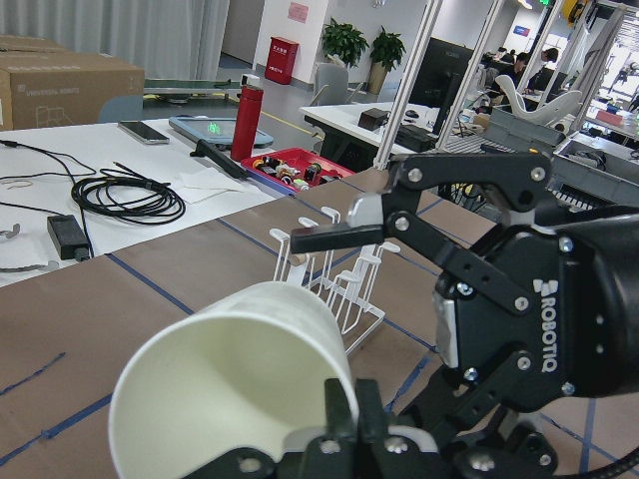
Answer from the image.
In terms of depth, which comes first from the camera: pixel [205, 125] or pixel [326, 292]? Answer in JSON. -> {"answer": "pixel [326, 292]"}
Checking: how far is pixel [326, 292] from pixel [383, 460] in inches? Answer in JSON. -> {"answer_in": 26.5}
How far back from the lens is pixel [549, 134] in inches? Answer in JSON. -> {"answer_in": 86.6}
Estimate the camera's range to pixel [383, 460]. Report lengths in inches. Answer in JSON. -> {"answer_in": 4.3}
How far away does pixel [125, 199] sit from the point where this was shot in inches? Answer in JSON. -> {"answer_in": 40.4}
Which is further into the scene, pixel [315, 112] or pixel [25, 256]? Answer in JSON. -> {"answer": "pixel [315, 112]"}
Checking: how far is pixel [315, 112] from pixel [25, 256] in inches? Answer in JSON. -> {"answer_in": 67.0}
